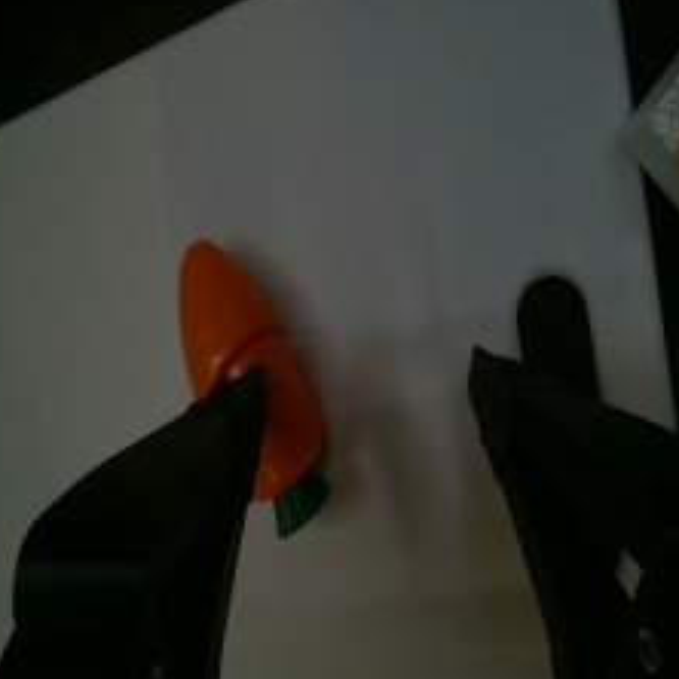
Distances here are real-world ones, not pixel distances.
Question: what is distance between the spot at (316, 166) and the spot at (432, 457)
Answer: 8.8 centimeters

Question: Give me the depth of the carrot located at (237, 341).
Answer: 15.7 centimeters

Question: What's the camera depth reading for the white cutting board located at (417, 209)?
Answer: 16.2 centimeters

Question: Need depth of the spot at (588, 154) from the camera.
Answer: 14.5 centimeters

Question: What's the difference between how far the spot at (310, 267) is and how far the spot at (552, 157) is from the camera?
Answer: 2.8 centimeters

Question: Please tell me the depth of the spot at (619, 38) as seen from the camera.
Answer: 14.0 centimeters

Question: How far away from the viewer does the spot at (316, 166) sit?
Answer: 17.1 centimeters

